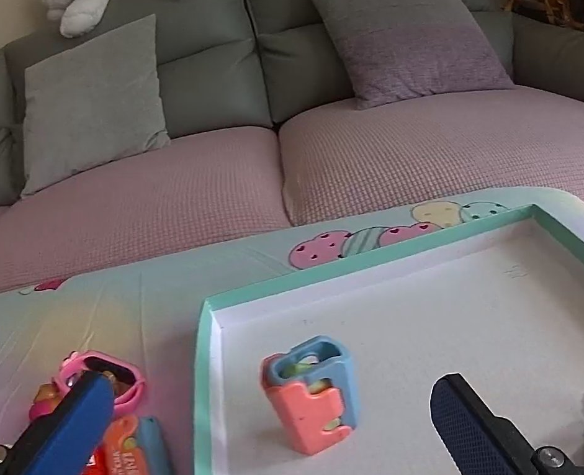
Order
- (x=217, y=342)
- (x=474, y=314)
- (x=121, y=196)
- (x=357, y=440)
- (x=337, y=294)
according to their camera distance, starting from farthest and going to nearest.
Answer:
1. (x=121, y=196)
2. (x=337, y=294)
3. (x=217, y=342)
4. (x=474, y=314)
5. (x=357, y=440)

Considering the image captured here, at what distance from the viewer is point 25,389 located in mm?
256

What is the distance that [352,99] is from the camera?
859 mm

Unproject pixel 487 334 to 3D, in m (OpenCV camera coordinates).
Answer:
(0.131, 0.063, 0.226)

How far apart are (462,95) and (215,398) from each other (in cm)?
76.4

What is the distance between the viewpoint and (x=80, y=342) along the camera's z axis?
11.80 inches

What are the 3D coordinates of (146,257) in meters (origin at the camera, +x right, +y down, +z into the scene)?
(-0.178, 0.023, 0.443)

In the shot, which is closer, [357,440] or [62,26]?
[357,440]

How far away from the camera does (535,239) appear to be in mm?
283

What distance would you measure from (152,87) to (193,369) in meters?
0.761

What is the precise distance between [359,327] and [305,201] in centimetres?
27.2

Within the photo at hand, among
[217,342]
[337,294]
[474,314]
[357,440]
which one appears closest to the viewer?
[357,440]

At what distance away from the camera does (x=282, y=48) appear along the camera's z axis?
888mm

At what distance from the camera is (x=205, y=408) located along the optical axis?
20.2 centimetres

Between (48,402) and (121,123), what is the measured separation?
71.0 centimetres

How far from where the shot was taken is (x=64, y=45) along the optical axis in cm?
84.9

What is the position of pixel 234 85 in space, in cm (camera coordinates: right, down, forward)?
(-13.8, -38.3, 89.8)

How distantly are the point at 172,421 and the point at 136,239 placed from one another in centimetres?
30.4

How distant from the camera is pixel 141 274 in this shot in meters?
0.376

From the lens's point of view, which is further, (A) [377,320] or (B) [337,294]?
(B) [337,294]

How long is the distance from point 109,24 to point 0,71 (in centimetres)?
46.4

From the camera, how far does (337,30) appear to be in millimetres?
779

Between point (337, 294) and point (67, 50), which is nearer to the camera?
point (337, 294)
